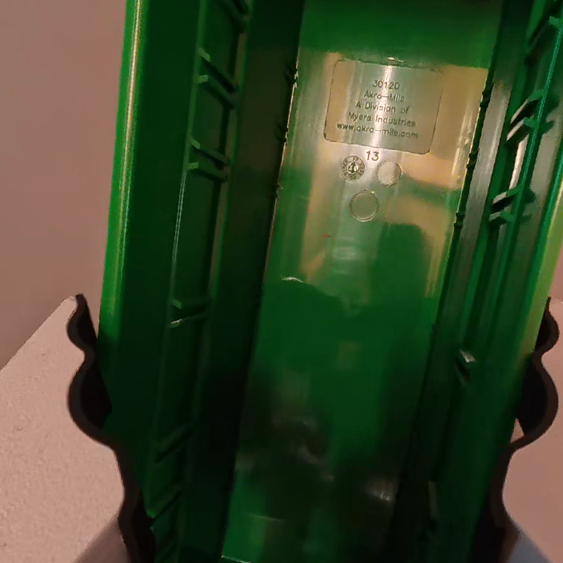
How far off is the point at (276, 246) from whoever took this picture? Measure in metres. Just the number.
0.207
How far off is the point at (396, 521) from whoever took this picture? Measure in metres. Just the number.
0.189
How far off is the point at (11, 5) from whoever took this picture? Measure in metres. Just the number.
0.355
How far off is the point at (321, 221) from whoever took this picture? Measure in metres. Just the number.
0.202
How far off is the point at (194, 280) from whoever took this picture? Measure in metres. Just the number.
0.161
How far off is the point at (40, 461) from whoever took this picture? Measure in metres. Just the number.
0.076
